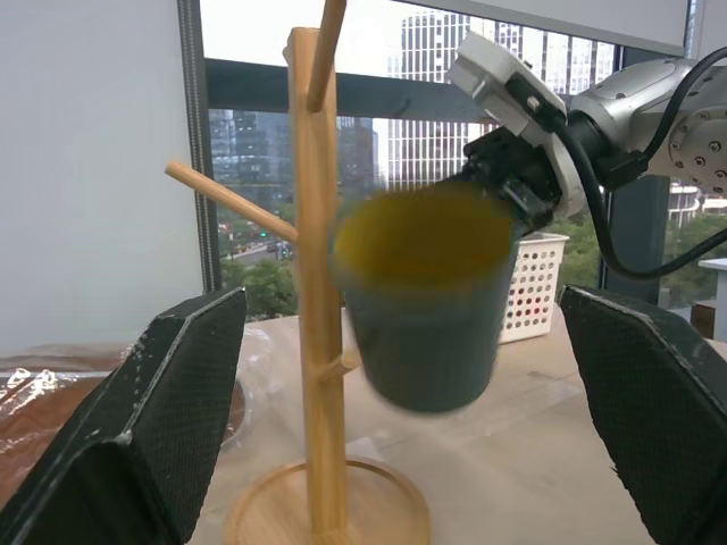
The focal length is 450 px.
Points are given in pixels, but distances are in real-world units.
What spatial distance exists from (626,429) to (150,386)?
75 millimetres

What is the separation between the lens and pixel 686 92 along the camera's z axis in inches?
9.17

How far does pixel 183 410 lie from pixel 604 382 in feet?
0.240

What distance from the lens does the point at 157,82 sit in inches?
26.27

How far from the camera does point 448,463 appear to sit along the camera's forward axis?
1.115 ft

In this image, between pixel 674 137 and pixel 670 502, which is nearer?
pixel 670 502

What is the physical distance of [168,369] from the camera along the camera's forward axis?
0.214 feet

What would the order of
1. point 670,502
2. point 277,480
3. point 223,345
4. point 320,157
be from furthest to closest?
1. point 277,480
2. point 320,157
3. point 223,345
4. point 670,502

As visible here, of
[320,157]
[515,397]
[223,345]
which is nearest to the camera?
[223,345]

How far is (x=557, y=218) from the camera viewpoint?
26.0cm

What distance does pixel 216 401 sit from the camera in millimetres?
82

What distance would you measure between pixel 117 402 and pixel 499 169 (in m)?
0.226

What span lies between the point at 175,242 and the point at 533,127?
1.991 feet

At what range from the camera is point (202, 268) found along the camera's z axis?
72.2 centimetres

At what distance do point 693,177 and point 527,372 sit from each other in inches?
11.66

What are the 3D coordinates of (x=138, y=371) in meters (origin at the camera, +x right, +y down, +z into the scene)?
(-0.032, 0.014, 0.064)

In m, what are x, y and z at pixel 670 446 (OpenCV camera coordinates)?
(0.045, 0.025, 0.064)

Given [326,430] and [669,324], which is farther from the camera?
[326,430]

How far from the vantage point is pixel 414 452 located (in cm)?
35.7

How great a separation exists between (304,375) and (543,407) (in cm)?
27.8

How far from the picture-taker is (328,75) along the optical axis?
0.197m

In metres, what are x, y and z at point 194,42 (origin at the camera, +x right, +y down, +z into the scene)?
(-0.264, -0.364, 0.693)
